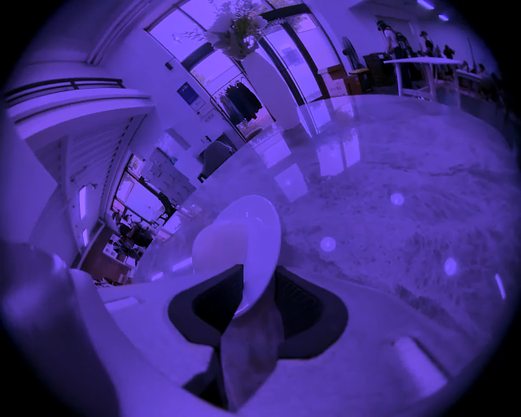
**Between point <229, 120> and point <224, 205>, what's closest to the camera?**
point <224, 205>

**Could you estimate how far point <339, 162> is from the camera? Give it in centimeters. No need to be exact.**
14

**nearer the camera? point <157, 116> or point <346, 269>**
point <346, 269>

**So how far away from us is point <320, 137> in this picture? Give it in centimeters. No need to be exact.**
20

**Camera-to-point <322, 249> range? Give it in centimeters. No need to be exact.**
10

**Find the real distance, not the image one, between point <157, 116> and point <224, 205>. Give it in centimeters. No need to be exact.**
350

